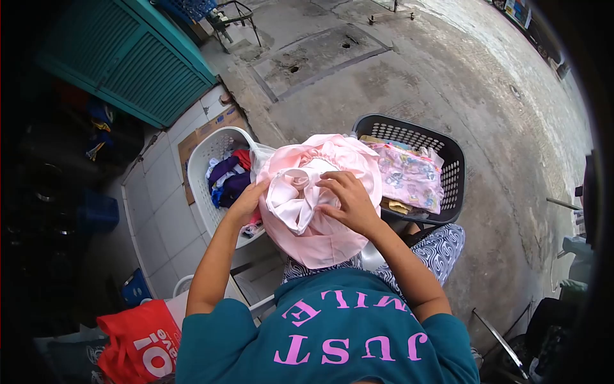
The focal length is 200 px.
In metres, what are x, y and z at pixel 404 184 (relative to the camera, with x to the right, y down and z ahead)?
(0.361, -0.054, 0.607)

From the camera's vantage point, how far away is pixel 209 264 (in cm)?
33.7

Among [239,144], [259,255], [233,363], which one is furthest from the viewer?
[259,255]

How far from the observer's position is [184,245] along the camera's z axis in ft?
3.889

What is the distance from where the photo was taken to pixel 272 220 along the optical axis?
0.421 metres

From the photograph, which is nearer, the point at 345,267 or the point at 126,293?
the point at 345,267

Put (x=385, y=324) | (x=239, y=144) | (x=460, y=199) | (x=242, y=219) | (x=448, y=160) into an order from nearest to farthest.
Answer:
1. (x=385, y=324)
2. (x=242, y=219)
3. (x=460, y=199)
4. (x=448, y=160)
5. (x=239, y=144)

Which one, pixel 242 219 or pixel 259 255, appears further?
pixel 259 255

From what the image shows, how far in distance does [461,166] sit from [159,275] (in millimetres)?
1914

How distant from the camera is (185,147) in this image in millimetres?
1233

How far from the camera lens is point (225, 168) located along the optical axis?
0.746 meters

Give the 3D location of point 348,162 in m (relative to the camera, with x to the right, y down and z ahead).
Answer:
(0.122, -0.093, 0.475)

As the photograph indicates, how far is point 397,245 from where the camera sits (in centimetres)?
31.5

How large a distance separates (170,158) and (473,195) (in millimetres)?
2090

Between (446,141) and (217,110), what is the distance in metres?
1.367

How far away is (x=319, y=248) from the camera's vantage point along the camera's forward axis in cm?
42.7

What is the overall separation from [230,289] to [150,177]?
4.432 ft

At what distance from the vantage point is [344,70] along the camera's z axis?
108.0cm

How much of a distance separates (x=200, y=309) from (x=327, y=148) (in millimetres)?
465

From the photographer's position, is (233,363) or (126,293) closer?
(233,363)

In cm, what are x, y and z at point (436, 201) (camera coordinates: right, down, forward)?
(47.1, 0.5, 55.7)

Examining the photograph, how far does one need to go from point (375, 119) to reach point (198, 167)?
0.730 m

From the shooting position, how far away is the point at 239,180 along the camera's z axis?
0.776 m
